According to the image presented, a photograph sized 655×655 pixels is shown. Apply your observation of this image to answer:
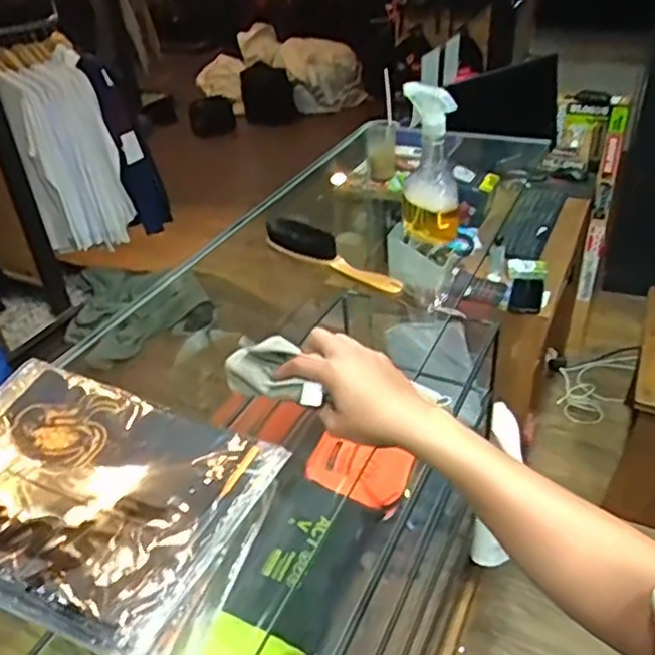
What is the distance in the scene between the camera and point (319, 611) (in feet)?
3.561

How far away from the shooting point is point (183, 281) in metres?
2.772

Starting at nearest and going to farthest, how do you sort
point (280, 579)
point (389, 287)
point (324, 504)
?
point (389, 287)
point (280, 579)
point (324, 504)

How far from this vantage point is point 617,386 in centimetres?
221.5

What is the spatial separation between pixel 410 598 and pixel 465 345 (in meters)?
0.638

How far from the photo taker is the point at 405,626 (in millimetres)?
1518

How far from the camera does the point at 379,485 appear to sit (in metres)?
1.279

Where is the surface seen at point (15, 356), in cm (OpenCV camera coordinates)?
(-127.3, 11.7, 256.8)

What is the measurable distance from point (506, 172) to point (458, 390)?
0.896 metres

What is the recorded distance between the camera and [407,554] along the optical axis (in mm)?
1551

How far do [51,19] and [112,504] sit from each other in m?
2.437

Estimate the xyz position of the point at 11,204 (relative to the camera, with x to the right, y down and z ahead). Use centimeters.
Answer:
(-124.0, -48.3, 246.9)

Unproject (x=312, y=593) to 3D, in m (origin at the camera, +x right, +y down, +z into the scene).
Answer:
(-0.025, 0.464, 1.098)

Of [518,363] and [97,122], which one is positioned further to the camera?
[97,122]

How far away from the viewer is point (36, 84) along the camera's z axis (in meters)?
2.271

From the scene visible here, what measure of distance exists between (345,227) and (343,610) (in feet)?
2.886

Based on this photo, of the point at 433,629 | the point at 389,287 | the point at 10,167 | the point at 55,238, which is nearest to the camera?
the point at 389,287

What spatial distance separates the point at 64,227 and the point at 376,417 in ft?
7.752

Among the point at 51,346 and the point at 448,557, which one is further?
the point at 51,346

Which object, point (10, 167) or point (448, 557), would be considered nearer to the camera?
point (448, 557)

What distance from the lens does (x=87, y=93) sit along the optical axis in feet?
7.913

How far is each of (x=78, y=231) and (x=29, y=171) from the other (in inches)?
12.34

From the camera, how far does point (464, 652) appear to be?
153.7 cm
